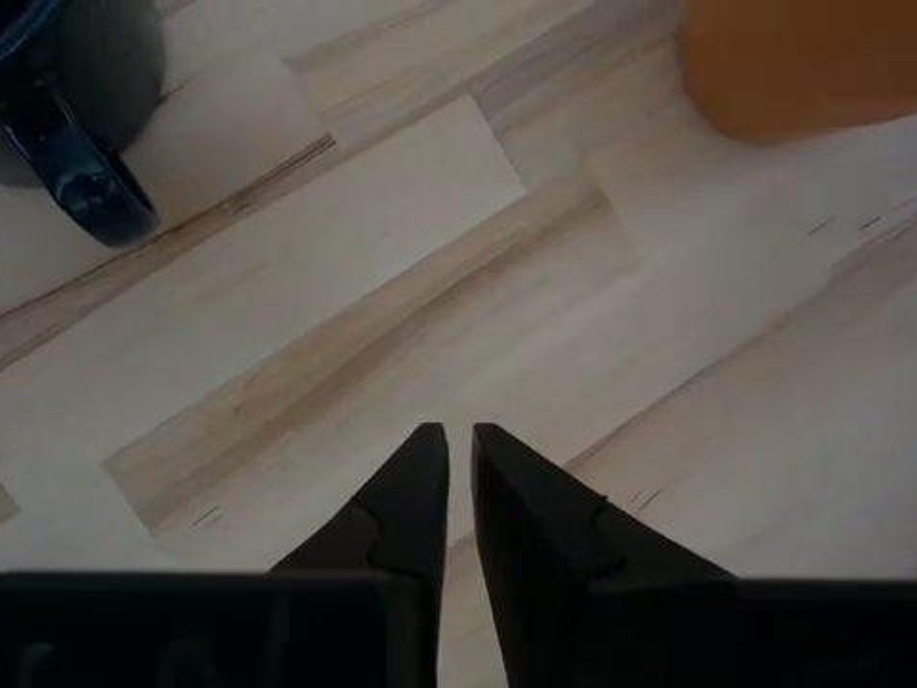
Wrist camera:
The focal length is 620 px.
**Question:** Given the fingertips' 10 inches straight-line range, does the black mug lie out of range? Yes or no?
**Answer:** no

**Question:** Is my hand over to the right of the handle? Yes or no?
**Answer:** yes

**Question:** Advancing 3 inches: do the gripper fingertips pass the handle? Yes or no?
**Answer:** yes

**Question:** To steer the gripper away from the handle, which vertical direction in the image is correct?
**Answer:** down

